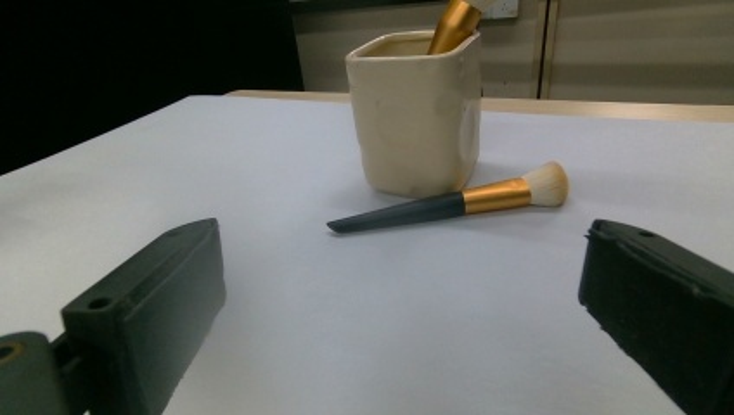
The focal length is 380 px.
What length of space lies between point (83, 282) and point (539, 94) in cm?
151.8

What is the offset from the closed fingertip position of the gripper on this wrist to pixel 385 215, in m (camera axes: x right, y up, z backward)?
(0.005, 0.000, -0.157)

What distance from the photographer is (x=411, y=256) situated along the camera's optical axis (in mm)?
242

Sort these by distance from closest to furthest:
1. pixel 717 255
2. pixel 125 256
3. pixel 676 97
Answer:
1. pixel 717 255
2. pixel 125 256
3. pixel 676 97

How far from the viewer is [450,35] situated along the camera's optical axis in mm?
260

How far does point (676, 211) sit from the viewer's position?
9.46 inches

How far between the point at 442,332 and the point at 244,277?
134 mm

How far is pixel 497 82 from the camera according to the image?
1.455 m

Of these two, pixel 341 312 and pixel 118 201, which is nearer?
pixel 341 312

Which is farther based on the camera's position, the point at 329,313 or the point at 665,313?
the point at 329,313

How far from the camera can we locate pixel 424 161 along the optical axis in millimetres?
266

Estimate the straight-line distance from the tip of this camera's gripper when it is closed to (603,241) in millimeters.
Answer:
54

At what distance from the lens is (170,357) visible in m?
0.068

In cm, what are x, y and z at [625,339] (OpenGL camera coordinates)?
(5.0, -2.6, -7.2)

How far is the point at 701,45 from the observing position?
1123 millimetres

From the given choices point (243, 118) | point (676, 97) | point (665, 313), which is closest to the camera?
point (665, 313)

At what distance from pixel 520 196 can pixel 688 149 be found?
0.524ft

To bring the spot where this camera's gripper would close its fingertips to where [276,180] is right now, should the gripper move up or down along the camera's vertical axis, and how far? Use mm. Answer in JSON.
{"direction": "up", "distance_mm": 31}

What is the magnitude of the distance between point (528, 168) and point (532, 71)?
1265 millimetres

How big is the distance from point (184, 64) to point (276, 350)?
42.85 inches

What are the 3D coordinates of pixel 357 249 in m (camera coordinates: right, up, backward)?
(-0.006, -0.029, -0.257)

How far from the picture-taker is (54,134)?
2.845 ft

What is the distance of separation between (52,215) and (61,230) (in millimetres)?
45

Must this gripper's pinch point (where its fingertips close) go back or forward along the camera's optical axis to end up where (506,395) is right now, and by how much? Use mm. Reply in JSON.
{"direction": "forward", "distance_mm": 48}

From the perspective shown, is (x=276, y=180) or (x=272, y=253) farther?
(x=276, y=180)

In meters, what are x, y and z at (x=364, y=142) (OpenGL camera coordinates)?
(-0.001, 0.049, -0.286)

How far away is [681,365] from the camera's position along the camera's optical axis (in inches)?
2.39
